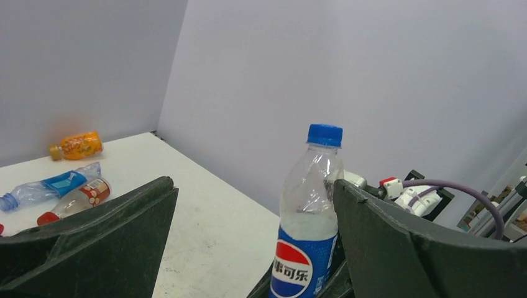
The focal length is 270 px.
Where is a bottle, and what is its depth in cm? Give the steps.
Location: (32, 192)
Opposite edges: (47, 178), (53, 197)
Apparent span = sqrt((53 - 47)^2 + (197 - 178)^2) = 20 px
Actual span ≈ 4.5 cm
Distance = focal length * actual span / apparent span = 270 * 4.5 / 20 = 60.8 cm
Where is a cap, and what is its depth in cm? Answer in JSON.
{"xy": [53, 148], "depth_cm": 67.8}
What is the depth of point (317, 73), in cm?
75.1
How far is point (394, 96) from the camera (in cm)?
70.2
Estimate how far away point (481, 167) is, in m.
0.677
